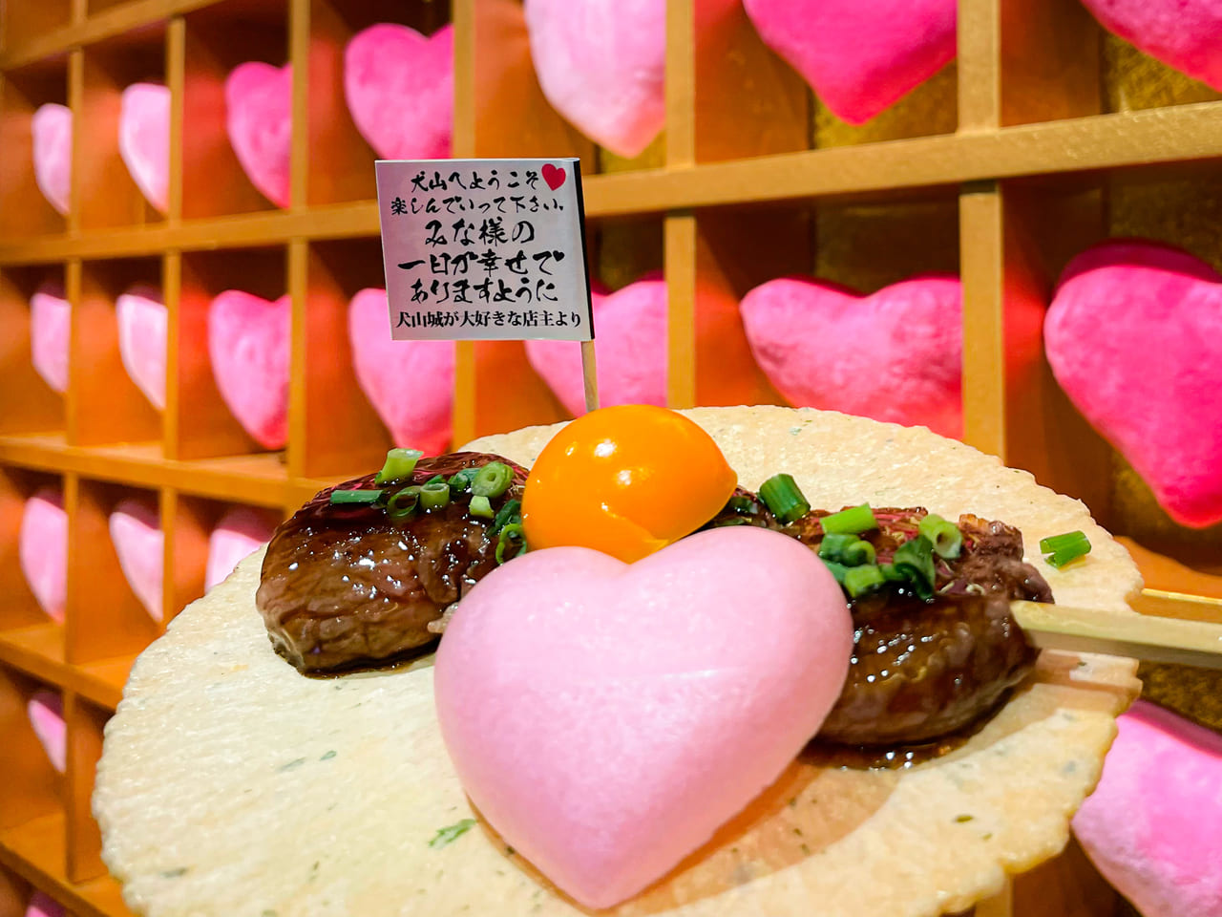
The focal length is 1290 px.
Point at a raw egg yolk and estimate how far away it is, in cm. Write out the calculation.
Position in the image: (624, 483)
Opposite edges: (522, 505), (725, 461)
Size in pixels = √((725 − 522)² + (505 − 461)²) = 208 px
Actual size ≈ 2.5 cm
Distance from the camera = focal length × actual size / size in pixels = 1290 × 2.5 / 208 = 15.5 cm
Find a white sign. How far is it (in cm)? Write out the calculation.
Position in the image: (484, 248)
Opposite edges: (382, 219), (587, 278)
Size in pixels = √((587 − 382)² + (278 − 219)²) = 213 px
Actual size ≈ 2.9 cm
Distance from the camera = focal length × actual size / size in pixels = 1290 × 2.9 / 213 = 17.6 cm
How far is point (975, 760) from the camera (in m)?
0.130
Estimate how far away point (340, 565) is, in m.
0.162
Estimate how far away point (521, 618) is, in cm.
13.1
